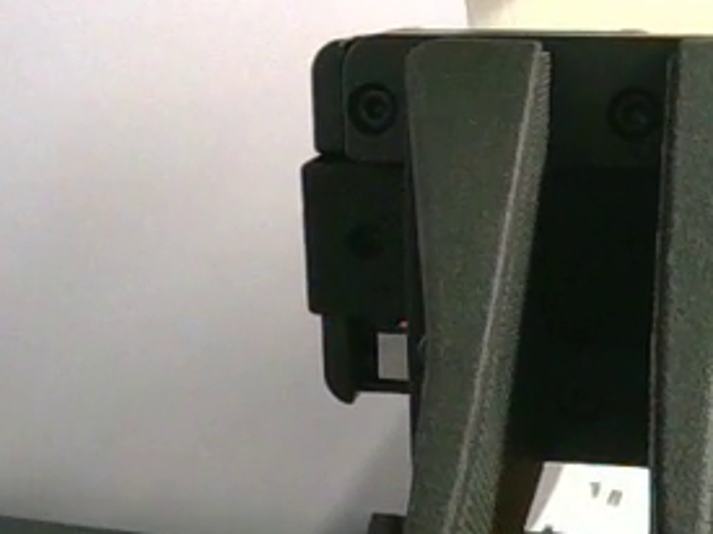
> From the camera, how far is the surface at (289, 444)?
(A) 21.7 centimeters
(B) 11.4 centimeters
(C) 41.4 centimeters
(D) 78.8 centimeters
D
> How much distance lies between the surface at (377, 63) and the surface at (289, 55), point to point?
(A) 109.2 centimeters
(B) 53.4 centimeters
B
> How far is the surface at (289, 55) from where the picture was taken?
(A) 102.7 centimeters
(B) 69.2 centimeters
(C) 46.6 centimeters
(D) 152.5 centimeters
B
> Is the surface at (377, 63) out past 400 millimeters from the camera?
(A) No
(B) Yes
A
